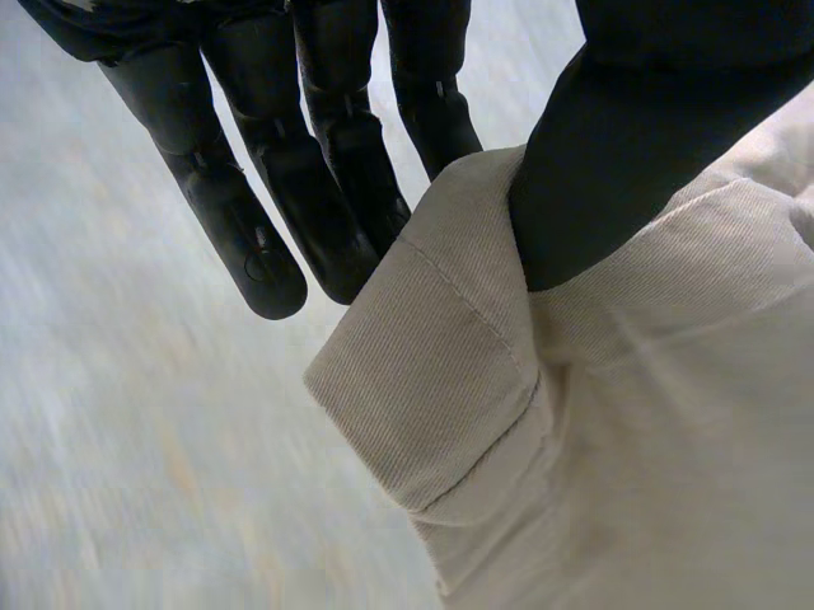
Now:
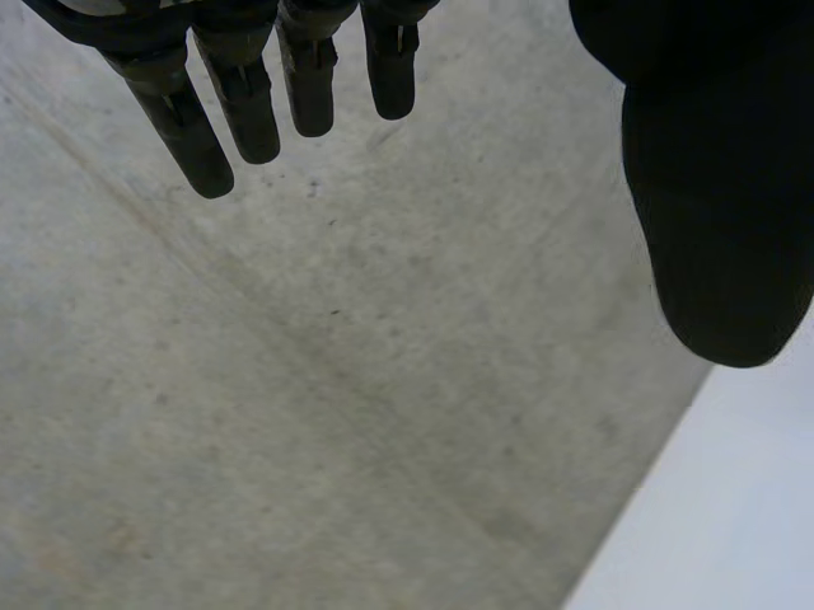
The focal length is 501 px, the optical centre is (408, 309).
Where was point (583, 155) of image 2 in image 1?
out of view
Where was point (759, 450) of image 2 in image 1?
out of view
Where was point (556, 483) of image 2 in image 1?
out of view
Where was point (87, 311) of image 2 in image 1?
[327, 336]
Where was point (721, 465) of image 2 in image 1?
out of view
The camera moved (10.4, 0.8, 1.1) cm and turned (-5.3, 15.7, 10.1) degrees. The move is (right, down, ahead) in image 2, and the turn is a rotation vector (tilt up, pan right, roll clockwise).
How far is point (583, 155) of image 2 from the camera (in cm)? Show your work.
In image 1: out of view, so can't triangulate
Estimated depth ≈ 77.6 cm
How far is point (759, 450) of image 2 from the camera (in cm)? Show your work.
In image 1: out of view, so can't triangulate
Estimated depth ≈ 48.2 cm
